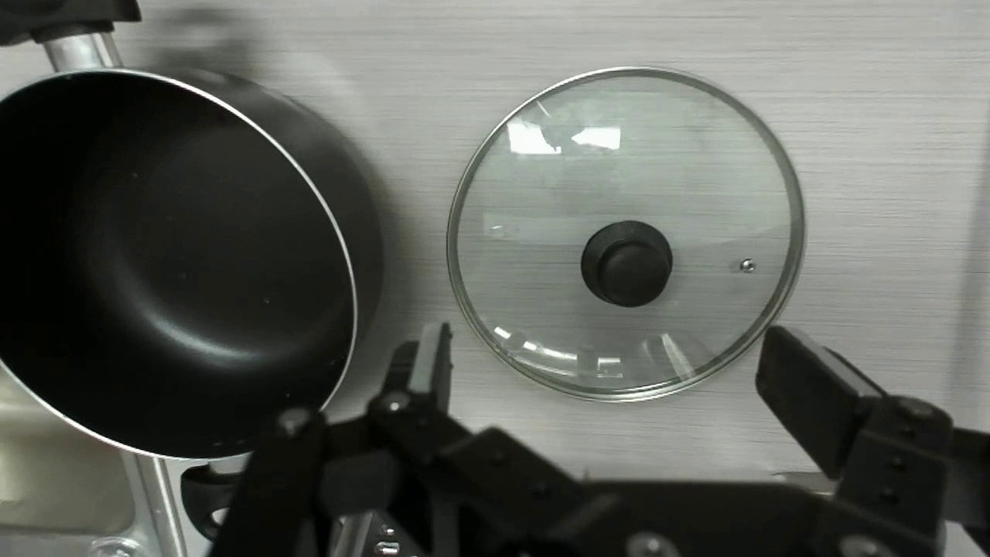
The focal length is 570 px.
grip width for the knob (m) = 0.06
measured distance the knob at pixel [627, 265] to the pot at pixel [194, 232] (m) = 0.32
camera depth of the pot (m) = 0.43
